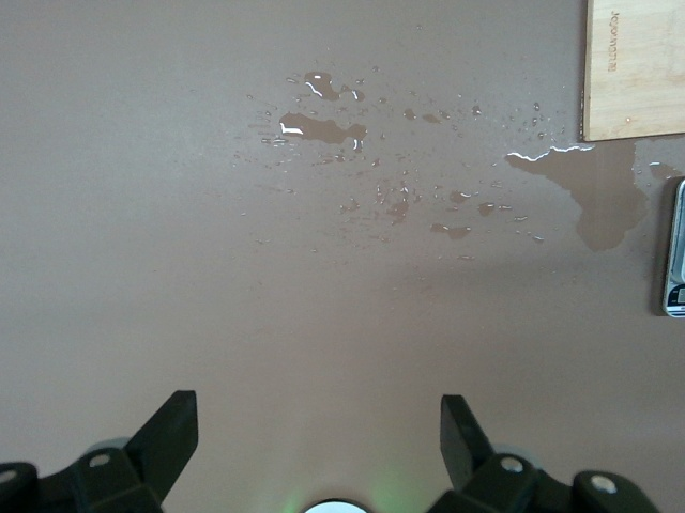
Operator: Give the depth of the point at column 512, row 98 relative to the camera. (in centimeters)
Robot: 54.8 centimeters
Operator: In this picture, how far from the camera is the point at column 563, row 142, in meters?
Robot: 0.559 meters
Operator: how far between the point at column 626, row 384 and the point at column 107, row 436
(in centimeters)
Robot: 83.0 centimeters
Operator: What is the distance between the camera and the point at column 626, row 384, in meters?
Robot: 0.637 meters
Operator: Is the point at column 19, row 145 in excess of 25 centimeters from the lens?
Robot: Yes
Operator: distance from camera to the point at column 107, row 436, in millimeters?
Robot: 670 millimeters
